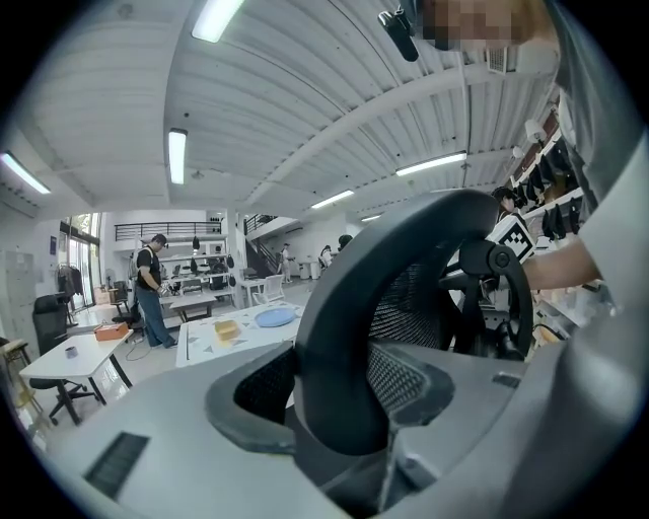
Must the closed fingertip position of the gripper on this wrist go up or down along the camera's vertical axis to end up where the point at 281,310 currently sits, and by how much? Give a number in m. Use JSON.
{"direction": "down", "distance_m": 0.289}

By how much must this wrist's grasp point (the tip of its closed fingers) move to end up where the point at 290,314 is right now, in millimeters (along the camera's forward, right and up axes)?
(789, -223, -280)

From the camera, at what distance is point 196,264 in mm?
2498

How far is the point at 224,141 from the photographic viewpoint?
158.6cm

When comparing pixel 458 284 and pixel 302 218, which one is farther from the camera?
pixel 302 218

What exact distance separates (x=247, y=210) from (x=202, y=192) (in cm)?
129.2

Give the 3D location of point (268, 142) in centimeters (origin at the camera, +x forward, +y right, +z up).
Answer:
(184.3, -84.4, 174.9)

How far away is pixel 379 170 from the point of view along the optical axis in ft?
9.557

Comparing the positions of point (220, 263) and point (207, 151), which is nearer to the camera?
point (207, 151)

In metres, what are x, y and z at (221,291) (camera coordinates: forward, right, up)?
(3.176, -2.459, -0.729)

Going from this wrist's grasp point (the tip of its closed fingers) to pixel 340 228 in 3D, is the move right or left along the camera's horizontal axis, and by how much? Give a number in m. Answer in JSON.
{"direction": "right", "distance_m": 0.486}

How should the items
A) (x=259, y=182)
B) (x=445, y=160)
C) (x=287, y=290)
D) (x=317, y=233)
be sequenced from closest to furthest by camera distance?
(x=445, y=160)
(x=259, y=182)
(x=287, y=290)
(x=317, y=233)

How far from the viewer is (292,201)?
424.7 centimetres

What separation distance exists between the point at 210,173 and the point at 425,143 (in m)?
3.851

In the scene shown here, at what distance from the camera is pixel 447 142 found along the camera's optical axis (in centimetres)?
175.5

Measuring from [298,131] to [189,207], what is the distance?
3.106 metres

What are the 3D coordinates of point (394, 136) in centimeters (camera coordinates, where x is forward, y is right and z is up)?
(184.3, 106.7, 191.7)

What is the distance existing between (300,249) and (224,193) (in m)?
3.437

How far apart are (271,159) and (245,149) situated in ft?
1.594

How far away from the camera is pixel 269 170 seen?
8.512 feet

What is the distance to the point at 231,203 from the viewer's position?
3500 millimetres

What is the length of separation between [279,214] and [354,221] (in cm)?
252.9

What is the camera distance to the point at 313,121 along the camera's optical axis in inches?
61.50

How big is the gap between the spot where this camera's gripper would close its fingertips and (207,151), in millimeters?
2916

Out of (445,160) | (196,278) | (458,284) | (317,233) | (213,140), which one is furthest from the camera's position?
(317,233)

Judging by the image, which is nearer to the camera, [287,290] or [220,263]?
[220,263]

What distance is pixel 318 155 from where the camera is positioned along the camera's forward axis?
2.323m
